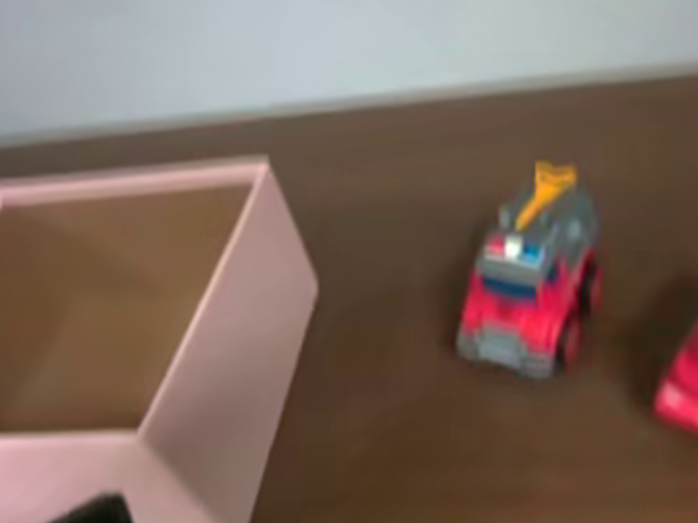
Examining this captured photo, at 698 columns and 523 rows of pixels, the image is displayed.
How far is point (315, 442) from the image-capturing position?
1.192 ft

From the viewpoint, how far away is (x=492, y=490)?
0.31 m

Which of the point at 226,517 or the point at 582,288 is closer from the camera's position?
the point at 226,517

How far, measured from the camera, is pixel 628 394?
1.084 ft

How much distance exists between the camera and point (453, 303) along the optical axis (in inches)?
16.24

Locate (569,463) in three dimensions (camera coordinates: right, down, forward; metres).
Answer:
(0.107, 0.098, 0.312)

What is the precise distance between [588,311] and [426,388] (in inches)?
4.08

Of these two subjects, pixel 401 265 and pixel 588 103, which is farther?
pixel 588 103

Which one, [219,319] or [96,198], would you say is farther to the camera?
[96,198]

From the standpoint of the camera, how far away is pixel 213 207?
0.43 meters

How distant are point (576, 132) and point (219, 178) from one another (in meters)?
0.28

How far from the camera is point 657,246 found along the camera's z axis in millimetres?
402

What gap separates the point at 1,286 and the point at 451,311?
0.902ft

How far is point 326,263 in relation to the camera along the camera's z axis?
471mm

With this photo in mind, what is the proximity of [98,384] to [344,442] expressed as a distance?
17.1 cm

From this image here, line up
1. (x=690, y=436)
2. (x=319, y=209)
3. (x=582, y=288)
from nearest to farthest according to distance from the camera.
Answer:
(x=690, y=436) < (x=582, y=288) < (x=319, y=209)

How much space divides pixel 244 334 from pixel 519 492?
0.509ft

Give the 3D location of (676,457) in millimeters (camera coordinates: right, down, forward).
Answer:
(155, 93, 298)

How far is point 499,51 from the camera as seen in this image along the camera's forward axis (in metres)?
0.59

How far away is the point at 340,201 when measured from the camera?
52.3 cm

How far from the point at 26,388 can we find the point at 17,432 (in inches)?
1.31

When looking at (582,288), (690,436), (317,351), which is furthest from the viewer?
(317,351)

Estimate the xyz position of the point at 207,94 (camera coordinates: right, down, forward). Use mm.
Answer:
(-132, -160, 688)
